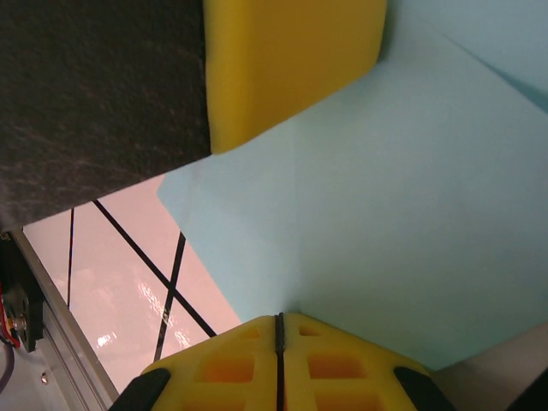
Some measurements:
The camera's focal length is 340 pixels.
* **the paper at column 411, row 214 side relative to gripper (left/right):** right
